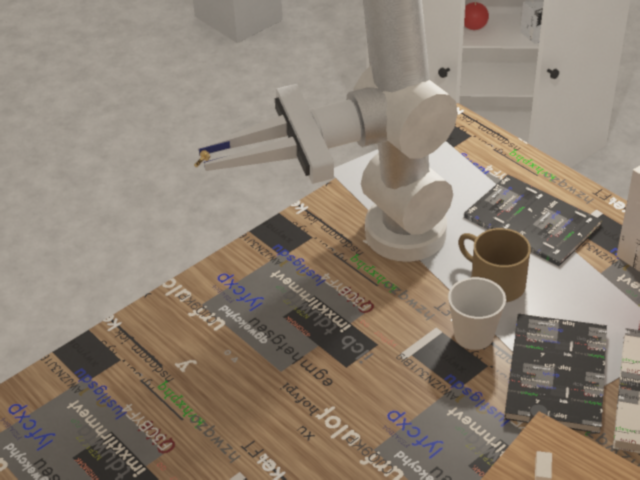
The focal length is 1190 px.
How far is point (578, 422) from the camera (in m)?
1.608
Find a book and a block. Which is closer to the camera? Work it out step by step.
Book: pixel (558, 371), depth ≈ 167.4 cm
Block: pixel (543, 466), depth ≈ 132.8 cm
Compare the depths: 132.8 < 167.4
Answer: block
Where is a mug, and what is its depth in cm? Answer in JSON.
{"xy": [499, 253], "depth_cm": 183.7}
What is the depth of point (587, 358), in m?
1.690
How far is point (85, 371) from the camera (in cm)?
172.4
